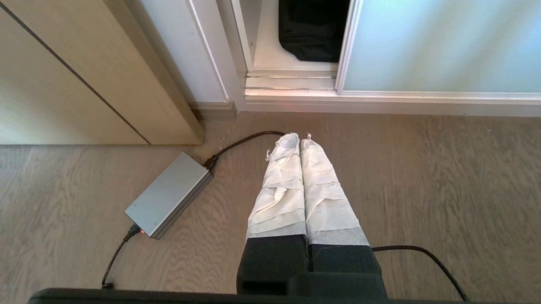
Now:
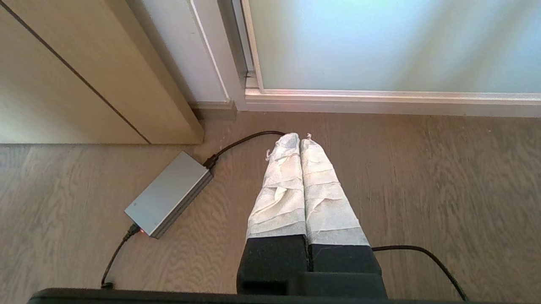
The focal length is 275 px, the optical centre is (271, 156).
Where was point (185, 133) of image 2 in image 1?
[185, 133]
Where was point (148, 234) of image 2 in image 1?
[148, 234]
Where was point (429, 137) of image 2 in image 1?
[429, 137]
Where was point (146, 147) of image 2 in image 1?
[146, 147]
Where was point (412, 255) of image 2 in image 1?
[412, 255]
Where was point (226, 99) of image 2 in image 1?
[226, 99]
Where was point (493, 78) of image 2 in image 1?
[492, 78]
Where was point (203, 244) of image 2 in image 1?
[203, 244]
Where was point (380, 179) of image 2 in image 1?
[380, 179]
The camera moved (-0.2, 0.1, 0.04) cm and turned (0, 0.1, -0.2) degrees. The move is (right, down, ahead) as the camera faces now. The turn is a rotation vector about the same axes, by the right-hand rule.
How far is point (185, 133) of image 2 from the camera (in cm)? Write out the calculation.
Same point in image 1: (185, 133)
Lens distortion: small
With the camera's turn undone = (185, 133) rotated by (0, -0.1, 0.2) degrees = (185, 133)
Shift in x = 185 - 185 = 0 px, too small to triangulate
Depth by eye ~ 75.0 cm
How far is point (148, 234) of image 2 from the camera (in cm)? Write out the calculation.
Same point in image 1: (148, 234)
Lens distortion: small
With the camera's turn undone = (148, 234) rotated by (0, -0.1, 0.2) degrees = (147, 234)
Shift in x = 147 - 148 = -1 px, too small to triangulate
Depth by eye ~ 67.6 cm
